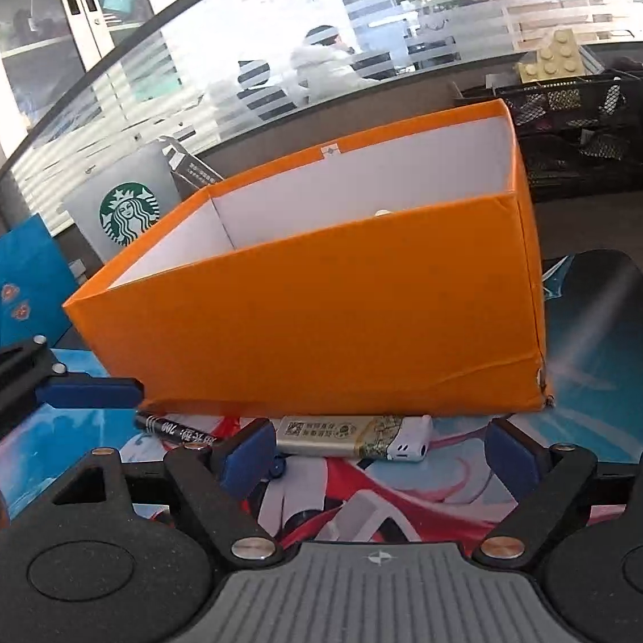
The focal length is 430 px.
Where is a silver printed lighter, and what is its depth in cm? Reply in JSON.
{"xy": [356, 438], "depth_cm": 19.3}
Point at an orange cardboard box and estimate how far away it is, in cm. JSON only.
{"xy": [336, 310], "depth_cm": 16.7}
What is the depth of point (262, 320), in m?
0.181
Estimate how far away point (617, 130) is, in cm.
30.0
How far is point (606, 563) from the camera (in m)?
0.048
